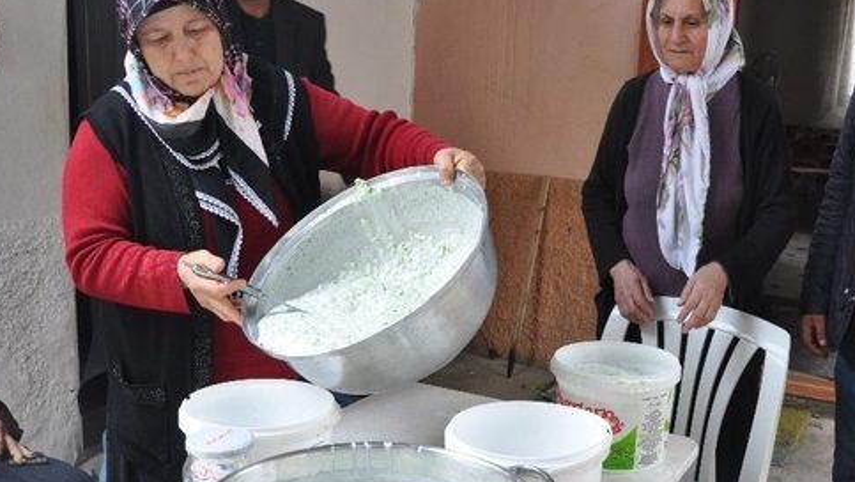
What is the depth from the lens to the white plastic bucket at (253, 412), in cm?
125.1
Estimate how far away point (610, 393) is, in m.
1.410
